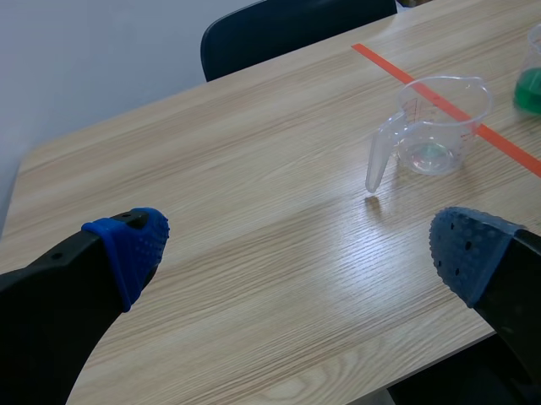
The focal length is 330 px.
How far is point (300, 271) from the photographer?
1.136 ft

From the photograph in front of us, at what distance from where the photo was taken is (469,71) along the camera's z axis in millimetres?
516

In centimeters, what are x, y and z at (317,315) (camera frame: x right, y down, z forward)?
(4.2, 10.1, 31.3)

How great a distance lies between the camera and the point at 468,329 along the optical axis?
0.281 meters

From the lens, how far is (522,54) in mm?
518

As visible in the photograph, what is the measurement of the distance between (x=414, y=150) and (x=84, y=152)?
0.520 metres

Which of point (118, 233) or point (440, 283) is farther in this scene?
point (440, 283)

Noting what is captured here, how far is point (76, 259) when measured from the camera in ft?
0.246

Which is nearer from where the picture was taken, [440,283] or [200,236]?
[440,283]

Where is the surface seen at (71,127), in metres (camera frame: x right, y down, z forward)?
(-0.416, -0.169, 0.677)

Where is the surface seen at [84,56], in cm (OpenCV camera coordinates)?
(-39.9, -32.4, 69.5)

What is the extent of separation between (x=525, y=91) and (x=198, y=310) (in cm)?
48.2

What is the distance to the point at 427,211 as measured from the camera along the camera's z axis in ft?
1.197

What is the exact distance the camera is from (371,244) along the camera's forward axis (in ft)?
1.152

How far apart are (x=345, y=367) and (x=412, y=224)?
0.167 metres

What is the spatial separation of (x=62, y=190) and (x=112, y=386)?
33.2cm

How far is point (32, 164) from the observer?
0.569 m

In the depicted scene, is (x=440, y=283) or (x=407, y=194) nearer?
(x=440, y=283)

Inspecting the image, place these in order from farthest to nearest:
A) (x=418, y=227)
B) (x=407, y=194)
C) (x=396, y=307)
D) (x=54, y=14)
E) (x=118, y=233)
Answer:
(x=54, y=14) > (x=407, y=194) > (x=418, y=227) > (x=396, y=307) > (x=118, y=233)

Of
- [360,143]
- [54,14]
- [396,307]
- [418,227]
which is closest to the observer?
[396,307]

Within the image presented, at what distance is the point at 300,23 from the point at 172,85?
1.303ft

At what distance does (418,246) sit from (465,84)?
0.622 feet

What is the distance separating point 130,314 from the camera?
1.143 ft
